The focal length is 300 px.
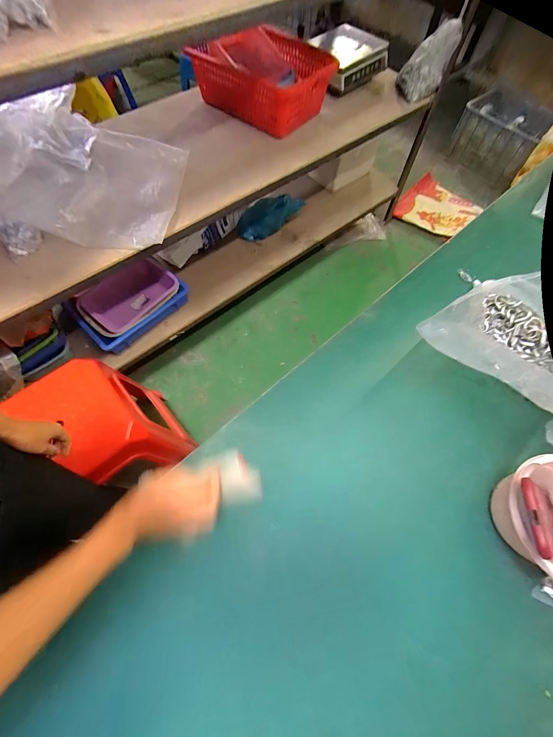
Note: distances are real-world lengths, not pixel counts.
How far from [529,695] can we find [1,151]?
4.714 ft

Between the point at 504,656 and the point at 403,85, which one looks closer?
the point at 504,656

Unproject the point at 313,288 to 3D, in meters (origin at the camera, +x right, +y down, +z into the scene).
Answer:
(0.177, -0.384, 1.423)

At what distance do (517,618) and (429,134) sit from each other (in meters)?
2.247

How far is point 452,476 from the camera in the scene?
454 mm

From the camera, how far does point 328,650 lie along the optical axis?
1.225 ft

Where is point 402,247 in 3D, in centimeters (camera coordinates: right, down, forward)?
(71.2, -68.4, 167.1)

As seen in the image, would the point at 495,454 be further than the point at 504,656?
Yes

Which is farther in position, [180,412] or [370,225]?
[370,225]

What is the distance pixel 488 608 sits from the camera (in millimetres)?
390

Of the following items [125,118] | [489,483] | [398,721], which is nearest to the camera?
[398,721]

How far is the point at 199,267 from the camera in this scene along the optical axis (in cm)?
129.6

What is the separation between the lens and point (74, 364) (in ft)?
2.522

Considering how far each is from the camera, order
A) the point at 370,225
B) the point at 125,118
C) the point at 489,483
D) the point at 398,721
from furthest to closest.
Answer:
1. the point at 370,225
2. the point at 125,118
3. the point at 489,483
4. the point at 398,721

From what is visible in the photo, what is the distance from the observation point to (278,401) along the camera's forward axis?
49.0 cm

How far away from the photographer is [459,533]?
1.387 feet

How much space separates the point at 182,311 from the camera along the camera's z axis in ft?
3.819

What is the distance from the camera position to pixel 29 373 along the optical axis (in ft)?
3.308

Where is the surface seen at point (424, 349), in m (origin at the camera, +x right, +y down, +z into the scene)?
(0.270, -0.036, 0.541)

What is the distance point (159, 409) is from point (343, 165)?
1324 millimetres

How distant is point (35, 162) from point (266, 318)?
2.928ft

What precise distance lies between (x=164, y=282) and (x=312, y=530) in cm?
102.7

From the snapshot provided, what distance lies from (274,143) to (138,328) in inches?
31.83
